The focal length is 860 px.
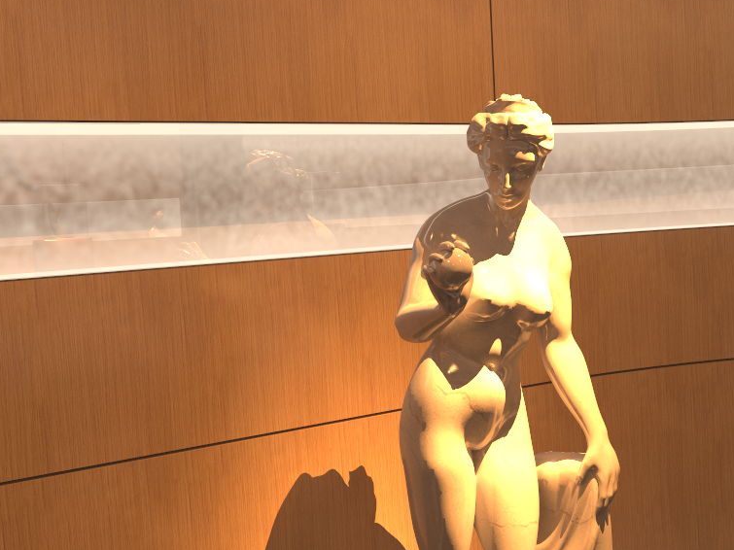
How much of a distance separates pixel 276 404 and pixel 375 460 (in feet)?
1.33

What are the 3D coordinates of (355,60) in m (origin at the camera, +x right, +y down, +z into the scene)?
(-0.04, -0.67, 2.67)

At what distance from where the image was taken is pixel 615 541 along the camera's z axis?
329 centimetres

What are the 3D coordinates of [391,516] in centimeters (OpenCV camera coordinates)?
(8, 77, 279)

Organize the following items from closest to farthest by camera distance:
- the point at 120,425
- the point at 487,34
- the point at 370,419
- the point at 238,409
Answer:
the point at 120,425, the point at 238,409, the point at 370,419, the point at 487,34

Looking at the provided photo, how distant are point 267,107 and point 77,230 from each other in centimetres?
66

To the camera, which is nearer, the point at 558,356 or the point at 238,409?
the point at 558,356

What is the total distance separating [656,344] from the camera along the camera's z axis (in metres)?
3.32

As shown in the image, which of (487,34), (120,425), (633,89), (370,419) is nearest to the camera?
(120,425)

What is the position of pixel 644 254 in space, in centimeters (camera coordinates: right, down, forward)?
(103, -8, 328)

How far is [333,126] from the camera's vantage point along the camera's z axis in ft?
8.66

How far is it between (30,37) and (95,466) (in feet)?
3.74

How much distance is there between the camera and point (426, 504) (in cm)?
218

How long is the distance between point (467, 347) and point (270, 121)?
2.95ft

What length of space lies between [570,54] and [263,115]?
1.24 meters

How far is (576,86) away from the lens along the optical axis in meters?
3.14

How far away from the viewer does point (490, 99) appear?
2954 millimetres

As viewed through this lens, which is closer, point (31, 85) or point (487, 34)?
point (31, 85)

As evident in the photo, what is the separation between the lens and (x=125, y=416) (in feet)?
7.60

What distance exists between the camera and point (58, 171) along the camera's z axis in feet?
7.24

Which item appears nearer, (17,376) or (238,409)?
(17,376)

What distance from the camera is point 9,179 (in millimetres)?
2142

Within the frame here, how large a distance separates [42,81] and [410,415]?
1274 mm
